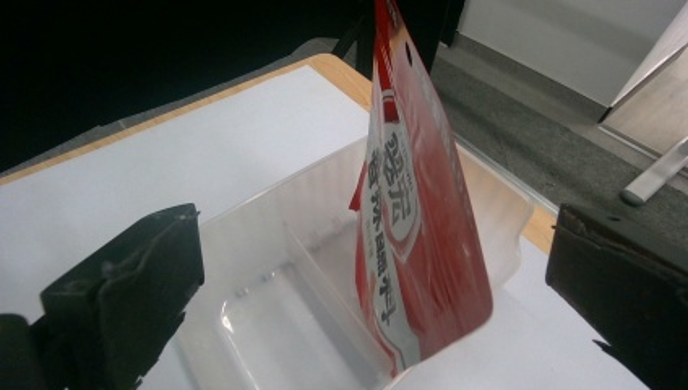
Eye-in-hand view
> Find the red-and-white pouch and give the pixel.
(x=421, y=236)
